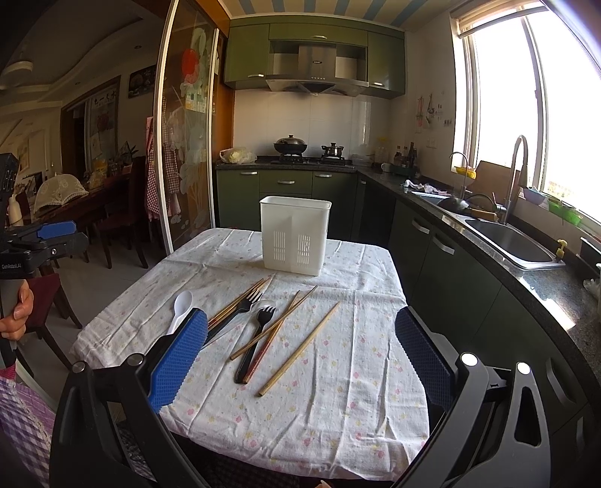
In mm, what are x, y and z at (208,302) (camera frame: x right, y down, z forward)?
(-171, 104, 409)

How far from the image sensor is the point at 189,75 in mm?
1131

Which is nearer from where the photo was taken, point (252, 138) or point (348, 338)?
point (348, 338)

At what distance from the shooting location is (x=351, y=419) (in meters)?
0.22

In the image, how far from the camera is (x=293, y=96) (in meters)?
2.08

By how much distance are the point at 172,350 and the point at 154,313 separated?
0.37 m

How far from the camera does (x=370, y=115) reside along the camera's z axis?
2.16 metres

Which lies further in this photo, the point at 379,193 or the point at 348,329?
the point at 379,193

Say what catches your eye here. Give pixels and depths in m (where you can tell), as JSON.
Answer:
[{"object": "cloth-covered table", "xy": [338, 413], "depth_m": 0.228}, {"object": "white spoon", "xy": [181, 308], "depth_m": 0.382}, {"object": "sink", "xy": [511, 240]}, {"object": "white plastic utensil holder", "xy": [295, 234], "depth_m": 0.476}]

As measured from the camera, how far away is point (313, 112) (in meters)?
2.16

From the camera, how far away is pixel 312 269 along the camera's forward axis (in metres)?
0.51

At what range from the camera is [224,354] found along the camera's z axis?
0.30m

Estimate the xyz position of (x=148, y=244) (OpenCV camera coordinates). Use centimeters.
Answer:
(-162.5, -3.6, 212.5)

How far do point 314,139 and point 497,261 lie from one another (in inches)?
88.18

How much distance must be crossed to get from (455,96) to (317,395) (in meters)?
1.87

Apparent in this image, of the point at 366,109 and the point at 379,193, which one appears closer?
the point at 379,193

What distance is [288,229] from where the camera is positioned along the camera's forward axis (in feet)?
1.56

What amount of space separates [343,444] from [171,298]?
39.2 cm
